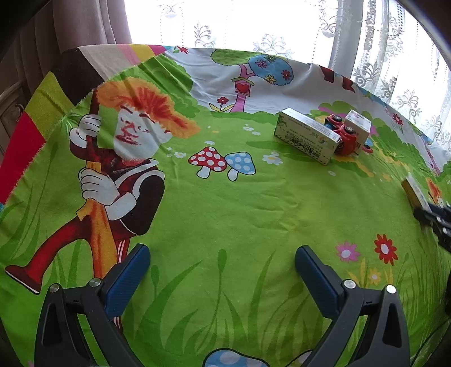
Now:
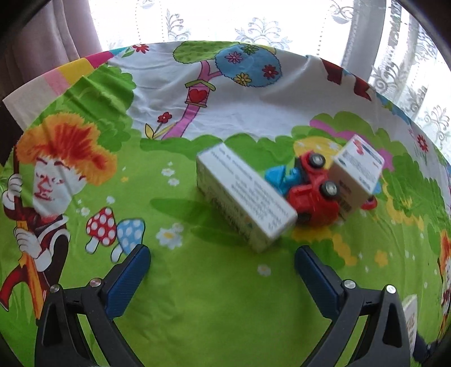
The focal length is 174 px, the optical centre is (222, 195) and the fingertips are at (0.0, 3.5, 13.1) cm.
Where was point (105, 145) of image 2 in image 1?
[181, 112]
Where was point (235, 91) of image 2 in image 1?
[266, 87]
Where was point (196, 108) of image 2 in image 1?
[244, 96]
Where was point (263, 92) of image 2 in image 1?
[284, 89]
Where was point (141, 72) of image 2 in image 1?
[191, 68]
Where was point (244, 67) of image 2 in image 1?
[269, 70]
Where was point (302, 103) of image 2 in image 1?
[311, 96]
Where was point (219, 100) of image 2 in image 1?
[257, 92]
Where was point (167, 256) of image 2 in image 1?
[276, 169]
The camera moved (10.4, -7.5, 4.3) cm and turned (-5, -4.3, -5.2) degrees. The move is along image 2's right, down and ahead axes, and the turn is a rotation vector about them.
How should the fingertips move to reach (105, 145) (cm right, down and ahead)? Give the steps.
In image 1: (181, 112)
Lens distortion: too large to triangulate
Estimated depth ≈ 15.8 cm
Right of the camera ≈ -13.1 cm
Down from the camera ≈ -5.6 cm
Offset = (right, down, depth) - fingertips = (-13.1, -5.6, 15.8) - (0.0, 3.5, 13.1) = (-13.1, -9.1, 2.7) cm
Between the fingers? no
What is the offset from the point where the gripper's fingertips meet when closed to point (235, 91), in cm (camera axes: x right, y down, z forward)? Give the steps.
In image 1: (266, 87)
Lens distortion: too large to triangulate
Estimated depth ≈ 20.2 cm
Right of the camera ≈ 1.7 cm
Down from the camera ≈ -13.7 cm
Offset = (right, down, depth) - fingertips = (1.7, -13.7, 20.2) - (0.0, 3.5, 13.1) = (1.7, -17.2, 7.1) cm
Between the fingers? no
